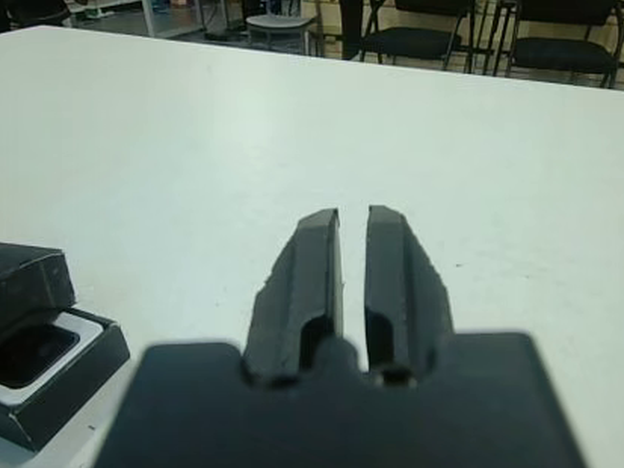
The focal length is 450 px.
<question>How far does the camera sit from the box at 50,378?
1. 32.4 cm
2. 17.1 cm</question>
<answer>2</answer>
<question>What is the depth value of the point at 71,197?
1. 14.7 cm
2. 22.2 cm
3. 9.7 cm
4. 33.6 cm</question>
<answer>4</answer>
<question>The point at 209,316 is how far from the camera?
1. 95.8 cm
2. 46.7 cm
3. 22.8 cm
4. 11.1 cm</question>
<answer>3</answer>
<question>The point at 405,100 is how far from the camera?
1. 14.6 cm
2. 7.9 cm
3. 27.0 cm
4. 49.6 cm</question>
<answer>4</answer>
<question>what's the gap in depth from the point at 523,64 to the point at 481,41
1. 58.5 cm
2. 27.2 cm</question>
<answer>1</answer>
